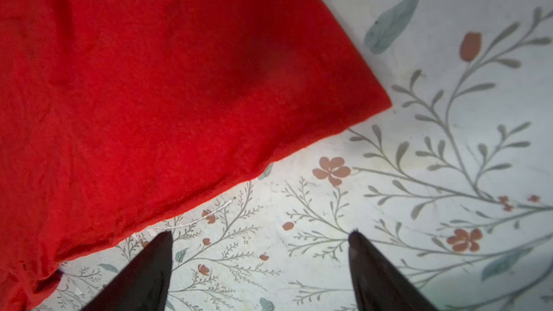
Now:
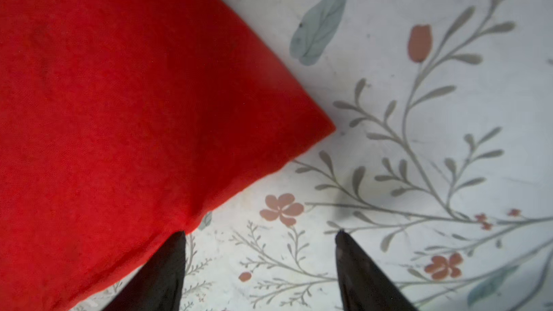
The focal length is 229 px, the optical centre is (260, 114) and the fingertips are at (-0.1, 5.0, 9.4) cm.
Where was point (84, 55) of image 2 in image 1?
[204, 28]
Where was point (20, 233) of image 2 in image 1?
[113, 162]
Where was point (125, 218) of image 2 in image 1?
[202, 160]
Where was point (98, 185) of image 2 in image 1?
[186, 131]
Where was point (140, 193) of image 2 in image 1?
[219, 141]
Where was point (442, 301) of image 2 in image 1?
[458, 272]
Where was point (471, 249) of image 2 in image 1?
[491, 227]
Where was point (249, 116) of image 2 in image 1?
[321, 89]
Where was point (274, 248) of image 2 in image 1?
[318, 203]
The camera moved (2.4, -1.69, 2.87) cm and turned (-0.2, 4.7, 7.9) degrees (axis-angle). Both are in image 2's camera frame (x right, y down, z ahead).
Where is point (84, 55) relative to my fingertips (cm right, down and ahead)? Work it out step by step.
Same point in image 1: (204, 28)
Lens distortion: small
With the camera's turn undone = (204, 28) rotated by (0.2, -4.7, -7.9) degrees = (172, 35)
Parallax in x = 172 - 84 = 88 px
Pixels from centre = 172 - 260 = -88 px
Depth = (focal length * move right - pixels from centre * move ahead) / parallax = (229 * 2.4 - (-88) * 2.87) / 88 = (549.6 - (-252.56)) / 88 = 802.16 / 88 = 9.1 cm
Right of the camera = (x - centre x) * depth / focal length = (84 - 260) * 9.1 / 229 = -7.0 cm
Down from the camera = (y - centre y) * depth / focal length = (55 - 114) * 9.1 / 229 = -2.3 cm
From the fingertips = (right, down, depth) - fingertips = (-7.0, -2.3, 9.1) - (-0.1, 5.0, 9.4) = (-6.9, -7.3, -0.3) cm
Between the fingers? no
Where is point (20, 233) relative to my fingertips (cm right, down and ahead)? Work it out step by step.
Same point in image 1: (113, 162)
Lens distortion: small
With the camera's turn undone = (113, 162) rotated by (0.2, -4.7, -7.9) degrees = (94, 186)
Parallax in x = 94 - 20 = 74 px
Pixels from centre = 94 - 260 = -166 px
Depth = (focal length * move right - pixels from centre * move ahead) / parallax = (229 * 2.4 - (-166) * 2.87) / 74 = (549.6 - (-476.42)) / 74 = 1026.02 / 74 = 13.9 cm
Right of the camera: about -14.7 cm
Down from the camera: about 6.8 cm
From the fingertips = (right, down, depth) - fingertips = (-14.7, 6.8, 13.9) - (-0.1, 5.0, 9.4) = (-14.6, 1.8, 4.5) cm
Between the fingers? no
